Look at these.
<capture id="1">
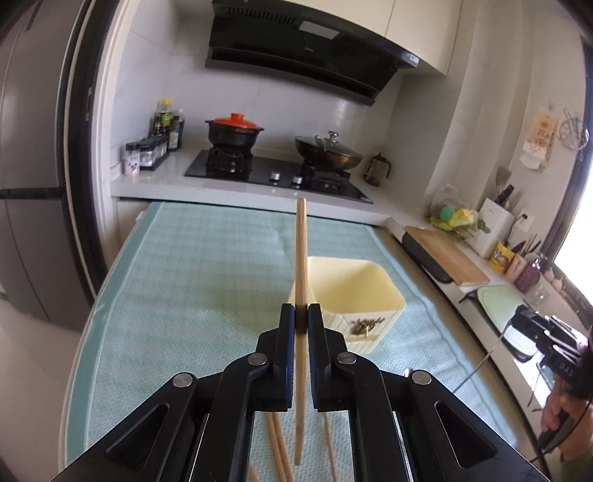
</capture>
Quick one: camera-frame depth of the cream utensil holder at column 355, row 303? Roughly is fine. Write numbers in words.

Four hundred fifty-five millimetres

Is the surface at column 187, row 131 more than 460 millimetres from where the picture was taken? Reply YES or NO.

YES

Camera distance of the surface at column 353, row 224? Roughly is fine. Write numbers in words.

Eight hundred sixty-nine millimetres

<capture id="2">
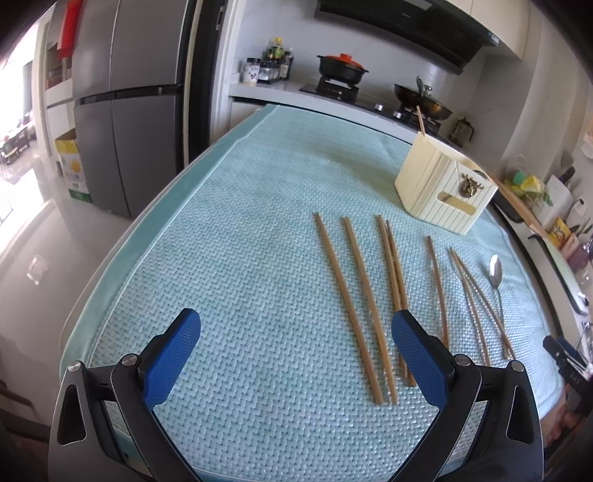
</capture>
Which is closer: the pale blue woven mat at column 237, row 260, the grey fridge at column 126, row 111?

The pale blue woven mat

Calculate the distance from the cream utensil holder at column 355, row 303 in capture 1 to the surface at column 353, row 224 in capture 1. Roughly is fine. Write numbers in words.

Four hundred sixty-one millimetres

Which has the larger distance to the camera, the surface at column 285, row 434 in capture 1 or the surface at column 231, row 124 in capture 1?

The surface at column 231, row 124 in capture 1

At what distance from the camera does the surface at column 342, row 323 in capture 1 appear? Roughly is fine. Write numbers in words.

Three hundred seventeen millimetres

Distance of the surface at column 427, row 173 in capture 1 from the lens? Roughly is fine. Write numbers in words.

Nine hundred ninety millimetres

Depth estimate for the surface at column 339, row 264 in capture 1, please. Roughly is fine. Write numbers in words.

Four hundred twenty-two millimetres

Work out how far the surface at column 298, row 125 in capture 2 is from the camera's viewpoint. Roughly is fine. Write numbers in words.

Five hundred seventy-one millimetres

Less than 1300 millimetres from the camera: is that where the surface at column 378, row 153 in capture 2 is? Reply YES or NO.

YES

